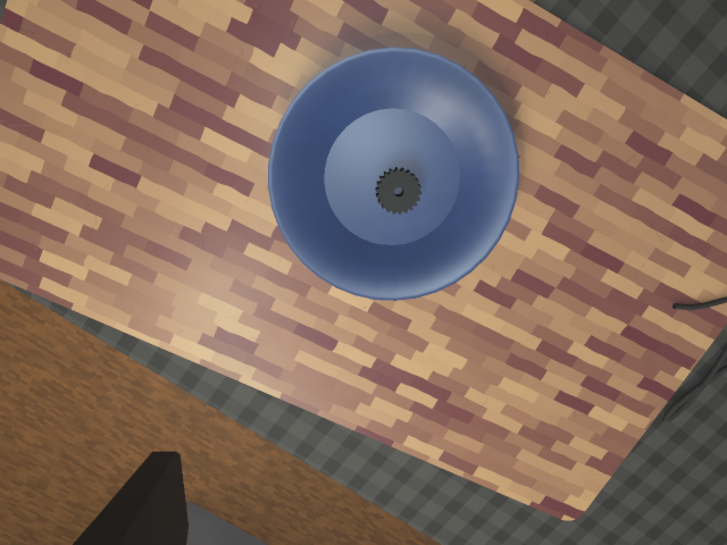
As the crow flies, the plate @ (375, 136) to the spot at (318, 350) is 16.2 centimetres.
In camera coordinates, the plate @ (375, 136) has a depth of 35.8 centimetres.
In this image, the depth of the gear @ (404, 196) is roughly 35.9 centimetres.
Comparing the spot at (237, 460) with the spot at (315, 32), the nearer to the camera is the spot at (315, 32).
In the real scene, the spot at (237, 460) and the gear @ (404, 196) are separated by 120.7 centimetres, point to point.
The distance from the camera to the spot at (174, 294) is 39.1 centimetres.
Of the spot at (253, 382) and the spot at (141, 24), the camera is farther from the spot at (253, 382).
